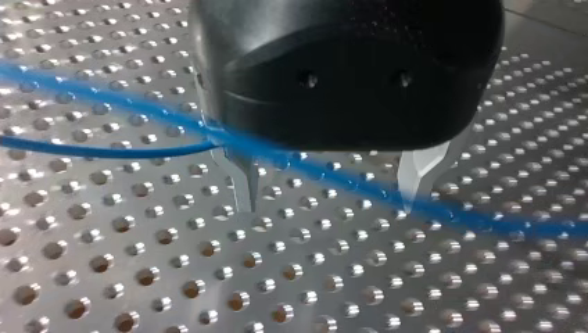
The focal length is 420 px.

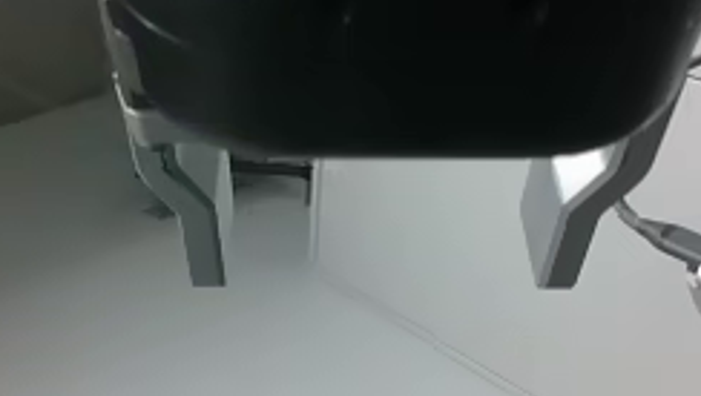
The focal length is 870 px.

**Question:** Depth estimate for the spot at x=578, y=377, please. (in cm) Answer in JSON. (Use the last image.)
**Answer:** {"answer_cm": 158.5}

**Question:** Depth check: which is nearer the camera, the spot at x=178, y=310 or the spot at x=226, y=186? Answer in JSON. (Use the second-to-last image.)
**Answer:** {"answer": "spot at x=178, y=310"}

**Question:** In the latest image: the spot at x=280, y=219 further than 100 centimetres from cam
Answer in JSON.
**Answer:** {"answer": true}

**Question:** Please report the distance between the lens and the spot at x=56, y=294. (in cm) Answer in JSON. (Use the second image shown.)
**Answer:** {"answer_cm": 189.3}

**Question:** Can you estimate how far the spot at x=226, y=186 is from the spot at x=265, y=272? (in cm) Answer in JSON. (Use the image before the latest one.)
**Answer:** {"answer_cm": 4.9}

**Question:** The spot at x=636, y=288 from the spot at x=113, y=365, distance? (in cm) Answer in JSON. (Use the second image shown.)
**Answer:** {"answer_cm": 98.6}

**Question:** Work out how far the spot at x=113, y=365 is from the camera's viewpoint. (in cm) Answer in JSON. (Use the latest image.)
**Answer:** {"answer_cm": 170.5}

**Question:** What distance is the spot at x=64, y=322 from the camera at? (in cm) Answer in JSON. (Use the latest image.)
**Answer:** {"answer_cm": 181.0}

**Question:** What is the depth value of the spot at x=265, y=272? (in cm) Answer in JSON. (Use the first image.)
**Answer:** {"answer_cm": 19.3}

